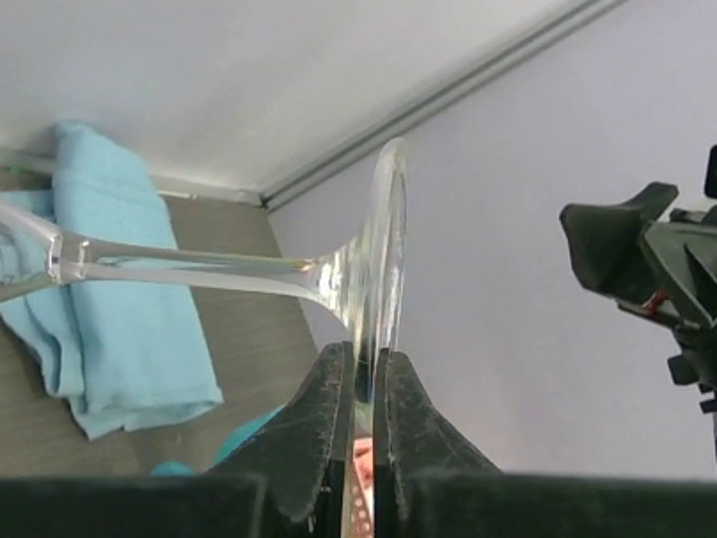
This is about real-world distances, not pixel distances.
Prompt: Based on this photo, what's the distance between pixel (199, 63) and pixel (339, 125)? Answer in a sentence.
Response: distance from pixel (199, 63) to pixel (339, 125) is roughly 0.315 meters

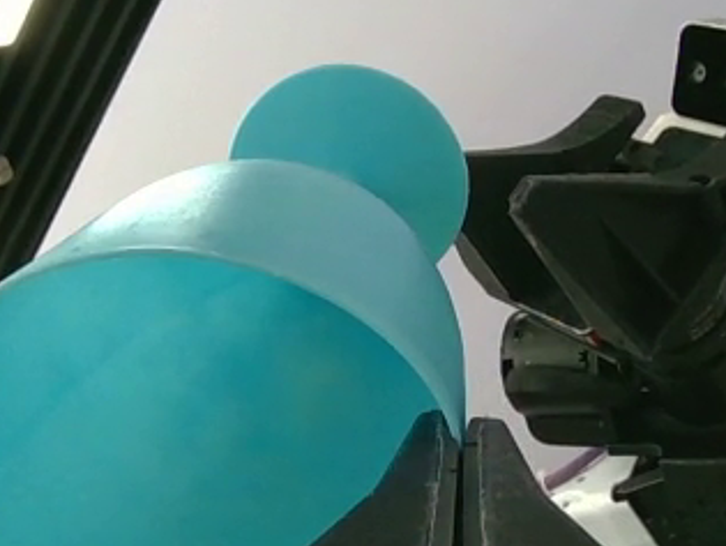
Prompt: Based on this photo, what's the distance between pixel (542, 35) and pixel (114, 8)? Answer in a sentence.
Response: distance from pixel (542, 35) to pixel (114, 8) is roughly 2.513 meters

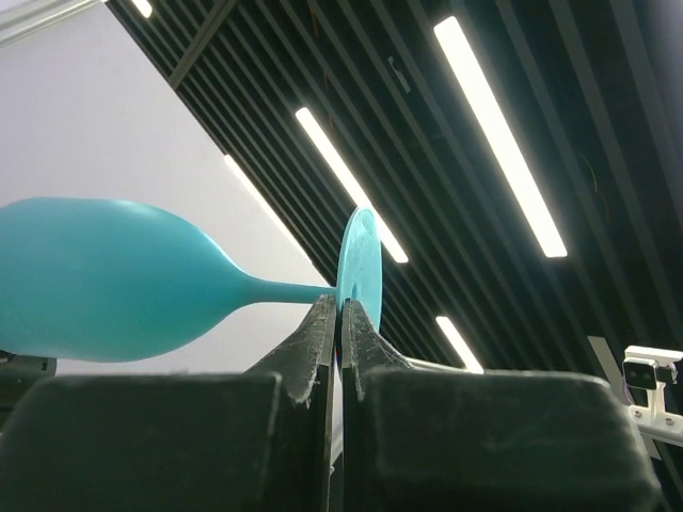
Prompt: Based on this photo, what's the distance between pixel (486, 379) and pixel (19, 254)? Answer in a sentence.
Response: distance from pixel (486, 379) to pixel (19, 254) is roughly 0.157 meters

